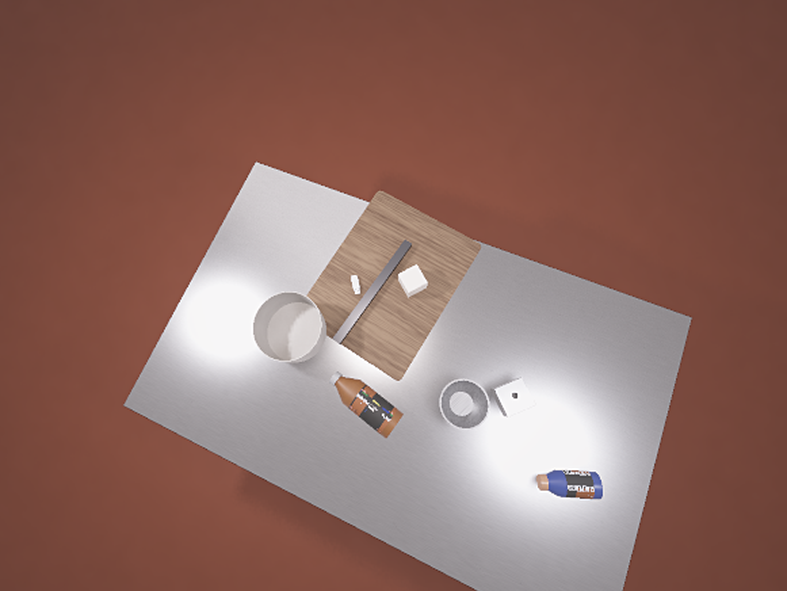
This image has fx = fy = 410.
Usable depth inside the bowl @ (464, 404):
0.046m
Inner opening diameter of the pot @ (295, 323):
0.147m
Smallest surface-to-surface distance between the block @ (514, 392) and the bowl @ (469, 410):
0.020m
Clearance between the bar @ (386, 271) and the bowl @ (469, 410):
0.239m
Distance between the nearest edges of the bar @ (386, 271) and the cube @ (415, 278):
0.021m
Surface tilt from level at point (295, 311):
1 deg
